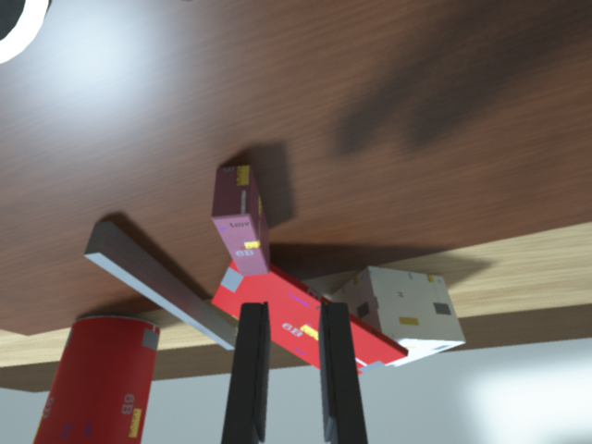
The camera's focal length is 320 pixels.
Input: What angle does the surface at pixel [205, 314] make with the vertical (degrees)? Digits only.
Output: 0
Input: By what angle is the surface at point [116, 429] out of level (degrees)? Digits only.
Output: 90
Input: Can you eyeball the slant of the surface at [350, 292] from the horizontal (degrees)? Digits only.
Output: 90
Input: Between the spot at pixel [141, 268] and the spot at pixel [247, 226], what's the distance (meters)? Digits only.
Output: 0.096
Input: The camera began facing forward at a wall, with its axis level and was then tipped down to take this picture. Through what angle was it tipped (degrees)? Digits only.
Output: 35
